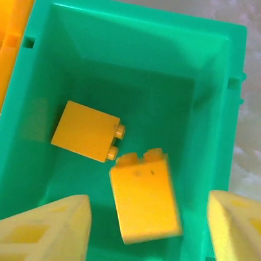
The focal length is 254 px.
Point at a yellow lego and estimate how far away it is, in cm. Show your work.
Location: (146, 199)
Edges: (115, 201), (172, 190)
Size in the image = sqrt((172 - 115)^2 + (201 - 190)^2) = 58 px
True size: about 3.4 cm
Distance from the camera = focal length * true size / size in the image = 254 * 3.4 / 58 = 14.9 cm
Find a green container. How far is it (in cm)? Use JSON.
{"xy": [223, 112], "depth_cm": 13.0}
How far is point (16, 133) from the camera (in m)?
0.129
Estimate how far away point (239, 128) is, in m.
0.208
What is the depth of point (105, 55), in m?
0.198
